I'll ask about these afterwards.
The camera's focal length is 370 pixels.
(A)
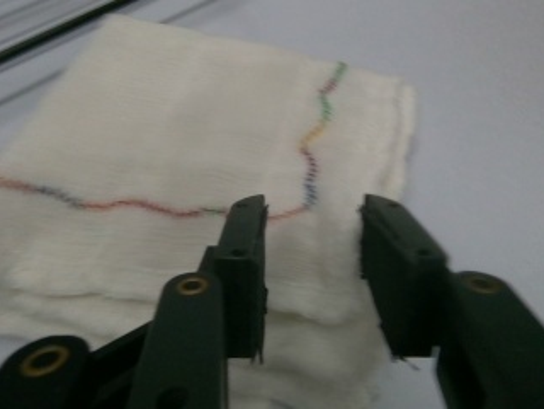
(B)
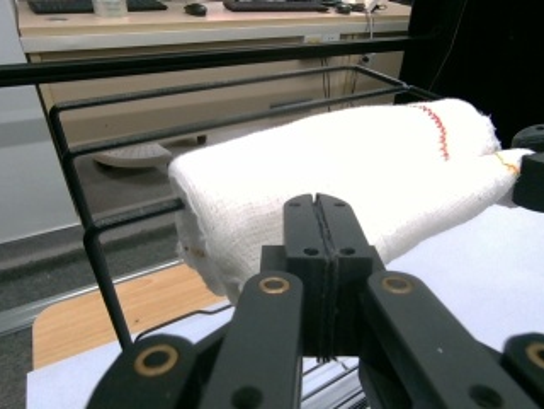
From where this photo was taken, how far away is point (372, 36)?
1.592 m.

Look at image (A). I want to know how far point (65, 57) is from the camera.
0.183 m.

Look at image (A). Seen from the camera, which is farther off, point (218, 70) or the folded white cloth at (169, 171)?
Point (218, 70).

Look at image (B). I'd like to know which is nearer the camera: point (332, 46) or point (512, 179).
Point (512, 179).

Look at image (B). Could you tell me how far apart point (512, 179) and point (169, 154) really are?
1.770 m.

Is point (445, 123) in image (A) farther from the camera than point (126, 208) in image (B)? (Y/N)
N.

